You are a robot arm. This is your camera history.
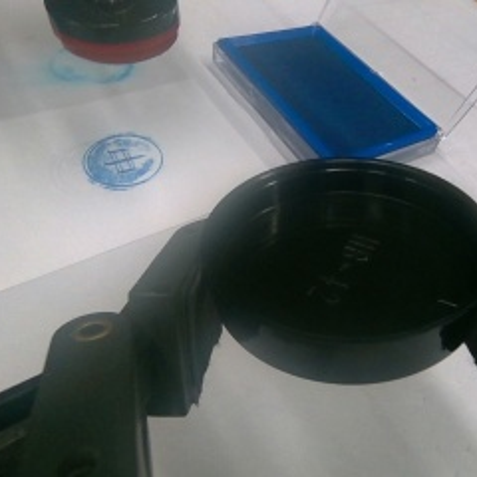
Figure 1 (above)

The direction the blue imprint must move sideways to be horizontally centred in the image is right.
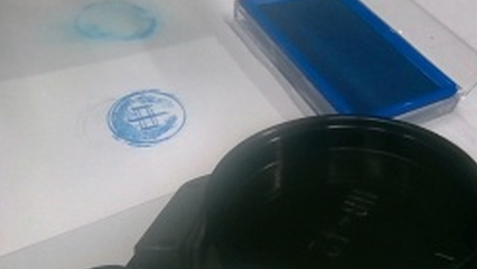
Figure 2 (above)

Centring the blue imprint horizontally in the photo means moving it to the right.
